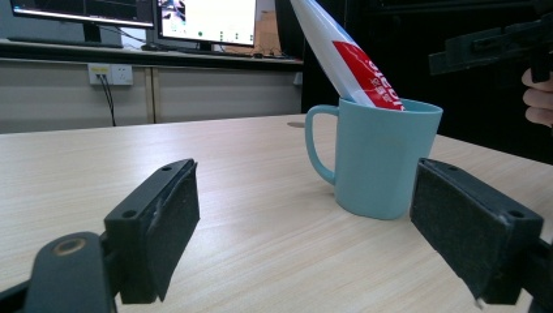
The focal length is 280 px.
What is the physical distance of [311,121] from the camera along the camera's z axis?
0.278m

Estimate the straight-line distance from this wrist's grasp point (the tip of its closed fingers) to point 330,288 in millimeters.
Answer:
100

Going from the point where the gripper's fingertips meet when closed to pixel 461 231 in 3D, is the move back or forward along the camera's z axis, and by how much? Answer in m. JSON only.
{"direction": "back", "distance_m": 0.038}

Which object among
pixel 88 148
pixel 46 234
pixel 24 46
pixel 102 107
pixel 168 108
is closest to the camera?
pixel 46 234

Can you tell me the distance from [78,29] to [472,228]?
102.01 inches

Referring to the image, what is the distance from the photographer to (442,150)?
0.486m

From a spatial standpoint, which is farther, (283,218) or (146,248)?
(283,218)

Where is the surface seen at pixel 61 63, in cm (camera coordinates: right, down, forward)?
(-85.3, -37.2, 111.4)

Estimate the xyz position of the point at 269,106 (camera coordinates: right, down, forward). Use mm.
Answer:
(-48, -325, 1819)

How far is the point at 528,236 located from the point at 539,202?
1.157 ft

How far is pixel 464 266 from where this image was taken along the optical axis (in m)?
0.074

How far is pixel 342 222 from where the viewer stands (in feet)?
0.811

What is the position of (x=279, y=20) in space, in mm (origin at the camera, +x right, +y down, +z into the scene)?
(23, -1084, 2236)

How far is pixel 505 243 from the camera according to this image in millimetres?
62

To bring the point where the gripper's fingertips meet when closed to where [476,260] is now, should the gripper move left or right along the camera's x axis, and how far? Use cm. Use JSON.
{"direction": "right", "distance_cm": 4.0}

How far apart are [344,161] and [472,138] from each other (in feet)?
3.470

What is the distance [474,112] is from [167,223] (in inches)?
49.29

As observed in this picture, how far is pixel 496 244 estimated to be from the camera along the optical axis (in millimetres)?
64

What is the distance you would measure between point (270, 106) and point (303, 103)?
356 millimetres

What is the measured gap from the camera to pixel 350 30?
143.4cm

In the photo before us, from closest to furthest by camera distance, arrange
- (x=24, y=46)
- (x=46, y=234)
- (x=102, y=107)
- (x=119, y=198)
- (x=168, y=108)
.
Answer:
(x=46, y=234), (x=119, y=198), (x=24, y=46), (x=102, y=107), (x=168, y=108)

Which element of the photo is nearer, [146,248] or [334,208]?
[146,248]

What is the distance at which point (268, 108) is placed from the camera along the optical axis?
182.0cm

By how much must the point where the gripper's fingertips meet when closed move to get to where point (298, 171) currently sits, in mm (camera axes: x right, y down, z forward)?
(16, 10, 235)

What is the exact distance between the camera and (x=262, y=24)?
10.026 feet

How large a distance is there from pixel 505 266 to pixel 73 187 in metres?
0.320

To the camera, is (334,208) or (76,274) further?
(334,208)
